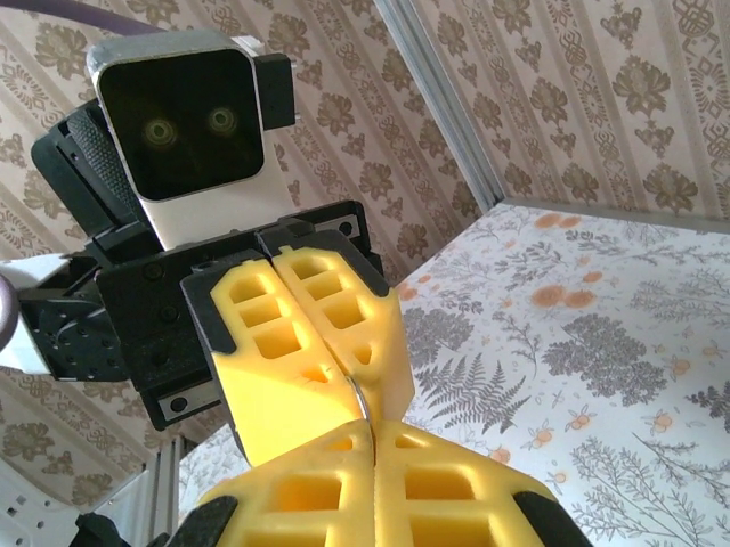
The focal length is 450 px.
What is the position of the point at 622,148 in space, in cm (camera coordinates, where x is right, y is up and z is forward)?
(32.9, 16.1, 57.2)

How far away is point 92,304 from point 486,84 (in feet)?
2.177

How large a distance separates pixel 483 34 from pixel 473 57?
0.048 metres

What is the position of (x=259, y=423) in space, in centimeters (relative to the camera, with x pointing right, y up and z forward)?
(-2.6, -3.6, 10.6)

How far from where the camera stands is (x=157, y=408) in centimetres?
16.0

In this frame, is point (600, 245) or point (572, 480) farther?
point (600, 245)

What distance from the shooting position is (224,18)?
0.662 meters

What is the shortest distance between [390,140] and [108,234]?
0.646 meters

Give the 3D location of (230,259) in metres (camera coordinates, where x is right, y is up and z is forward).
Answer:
(-0.045, 0.005, 0.147)

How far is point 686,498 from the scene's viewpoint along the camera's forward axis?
12.06 inches

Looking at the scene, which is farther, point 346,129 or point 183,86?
point 346,129

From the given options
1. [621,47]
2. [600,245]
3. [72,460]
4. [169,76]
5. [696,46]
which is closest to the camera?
[169,76]

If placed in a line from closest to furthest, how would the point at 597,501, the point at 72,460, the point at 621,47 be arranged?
the point at 597,501 → the point at 621,47 → the point at 72,460

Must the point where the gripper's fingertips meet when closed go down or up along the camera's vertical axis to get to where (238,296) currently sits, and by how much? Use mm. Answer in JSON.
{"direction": "up", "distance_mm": 29}

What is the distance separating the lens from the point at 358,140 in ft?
2.553

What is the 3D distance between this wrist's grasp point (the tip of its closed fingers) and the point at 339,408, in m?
0.010

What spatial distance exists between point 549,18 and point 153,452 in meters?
0.890

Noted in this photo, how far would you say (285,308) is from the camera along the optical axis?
12.0cm

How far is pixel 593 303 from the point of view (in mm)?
496

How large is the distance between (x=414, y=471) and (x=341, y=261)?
0.076 metres

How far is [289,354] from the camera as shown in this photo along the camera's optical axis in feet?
0.350

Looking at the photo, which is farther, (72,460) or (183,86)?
(72,460)

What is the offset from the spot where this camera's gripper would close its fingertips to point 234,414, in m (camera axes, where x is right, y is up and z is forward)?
(-0.034, 0.001, 0.015)

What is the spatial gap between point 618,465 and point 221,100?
1.249ft

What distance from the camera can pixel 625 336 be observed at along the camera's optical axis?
0.438 m

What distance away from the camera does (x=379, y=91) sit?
0.772m

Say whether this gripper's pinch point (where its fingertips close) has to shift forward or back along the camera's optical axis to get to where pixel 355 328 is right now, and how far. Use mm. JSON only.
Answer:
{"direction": "forward", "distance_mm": 21}
